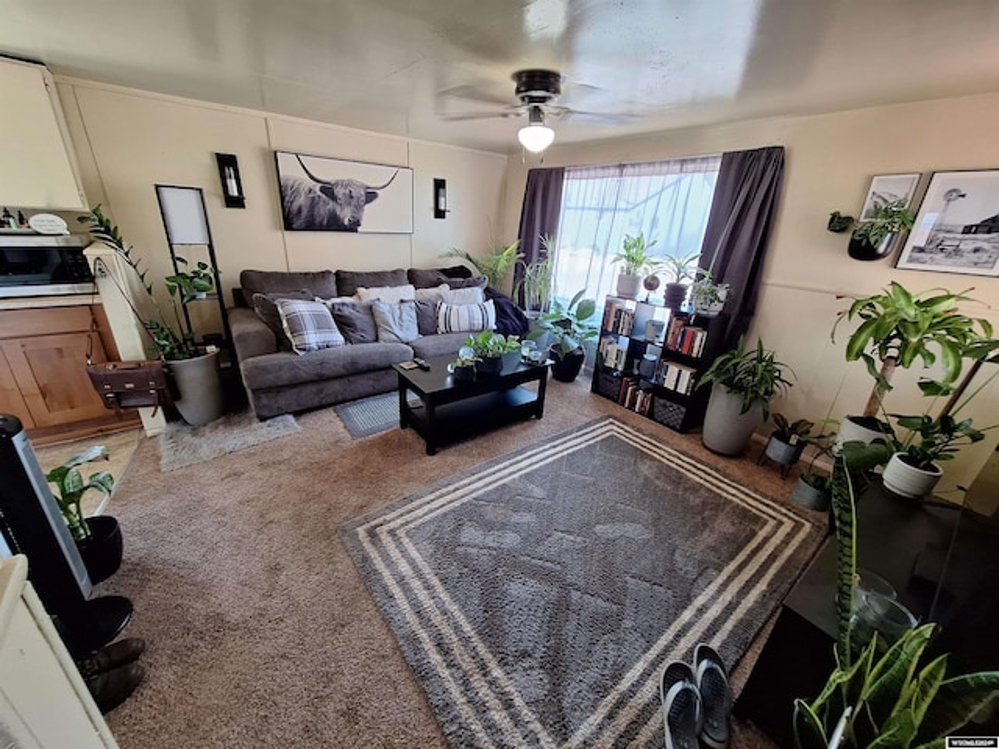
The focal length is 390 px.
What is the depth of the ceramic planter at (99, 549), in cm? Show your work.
Endpoints: (98, 515), (98, 583)
Actual size ≈ 27.4 cm
Size in pixels = 583 - 515 = 68 px
Distance from the camera = focal length * actual size / size in pixels = 390 * 27.4 / 68 = 157.1 cm
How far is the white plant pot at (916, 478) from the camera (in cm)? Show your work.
Endpoints: (884, 468), (935, 487)
Actual size ≈ 21.8 cm
Size in pixels = sqrt((935 - 884)^2 + (487 - 468)^2) = 54 px
Distance from the camera = focal length * actual size / size in pixels = 390 * 21.8 / 54 = 157.4 cm
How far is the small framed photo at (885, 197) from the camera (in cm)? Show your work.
Endpoints: (859, 220), (921, 174)
Actual size ≈ 42.0 cm
Size in pixels = sqrt((921 - 859)^2 + (220 - 174)^2) = 77 px
Distance from the camera = focal length * actual size / size in pixels = 390 * 42.0 / 77 = 212.7 cm
